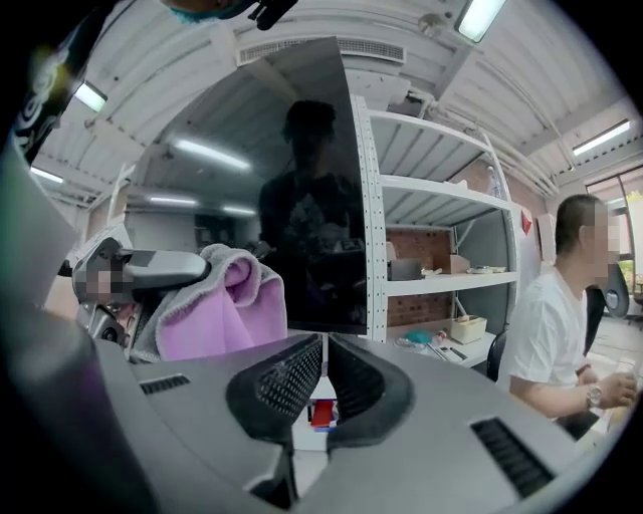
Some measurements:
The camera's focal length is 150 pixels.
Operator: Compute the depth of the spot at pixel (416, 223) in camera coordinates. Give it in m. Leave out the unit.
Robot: 1.139
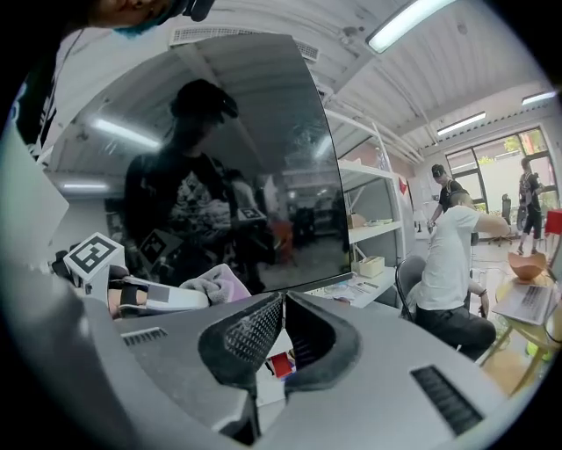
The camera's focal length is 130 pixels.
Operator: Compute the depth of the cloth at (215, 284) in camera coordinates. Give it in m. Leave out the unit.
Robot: 0.151
